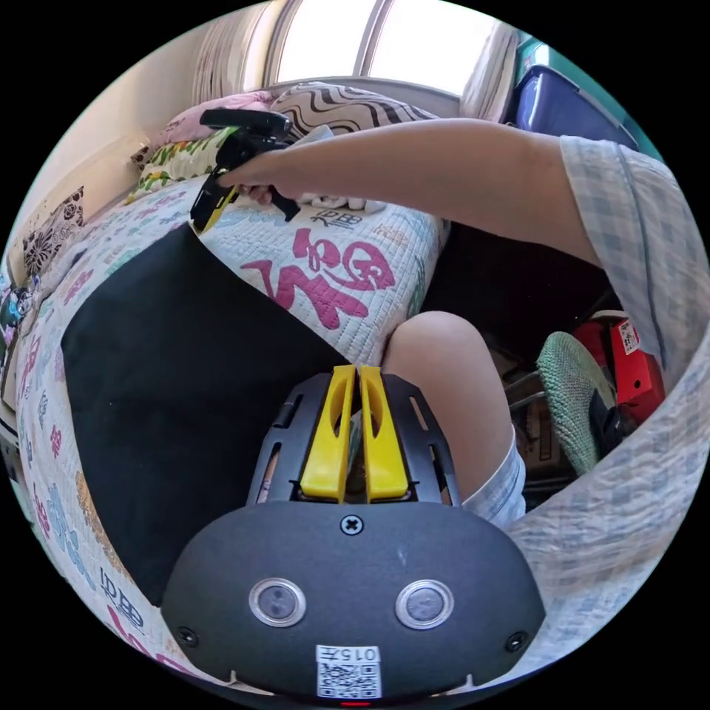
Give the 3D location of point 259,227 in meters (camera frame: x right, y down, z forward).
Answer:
(-0.196, -0.272, 0.341)

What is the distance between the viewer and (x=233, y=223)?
13.47 inches

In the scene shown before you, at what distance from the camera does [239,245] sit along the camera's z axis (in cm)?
30.7

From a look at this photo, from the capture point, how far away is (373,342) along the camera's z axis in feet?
0.879

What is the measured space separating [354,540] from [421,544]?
0.058 ft

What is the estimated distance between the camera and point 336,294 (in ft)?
0.915

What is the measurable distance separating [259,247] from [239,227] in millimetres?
110

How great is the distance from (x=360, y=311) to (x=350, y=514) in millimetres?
249

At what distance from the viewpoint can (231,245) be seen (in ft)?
0.994

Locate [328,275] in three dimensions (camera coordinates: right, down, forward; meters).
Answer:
(-0.042, -0.130, 0.295)

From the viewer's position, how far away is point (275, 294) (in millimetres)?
264

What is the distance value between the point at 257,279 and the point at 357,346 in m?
0.181

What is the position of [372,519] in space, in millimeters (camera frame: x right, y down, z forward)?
(4, 43, 47)

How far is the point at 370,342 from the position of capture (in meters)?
0.265

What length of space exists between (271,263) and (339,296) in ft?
0.429

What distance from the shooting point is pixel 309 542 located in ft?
0.134

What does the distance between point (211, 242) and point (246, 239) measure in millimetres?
74

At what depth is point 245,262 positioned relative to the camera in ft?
0.940
